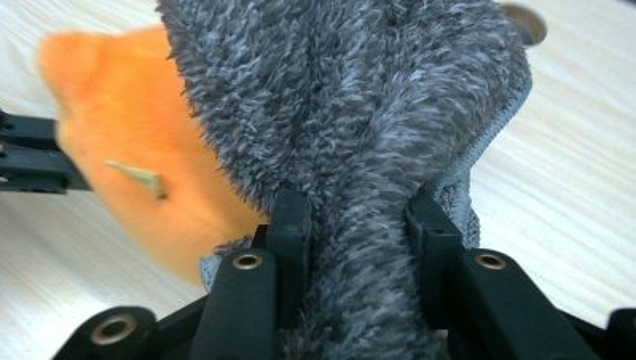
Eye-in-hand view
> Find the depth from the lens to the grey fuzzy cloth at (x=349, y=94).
0.09 metres
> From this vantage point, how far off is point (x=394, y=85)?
0.09 metres
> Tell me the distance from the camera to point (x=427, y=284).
0.07 metres
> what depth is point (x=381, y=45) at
0.09 metres
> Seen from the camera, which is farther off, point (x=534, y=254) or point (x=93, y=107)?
point (x=534, y=254)
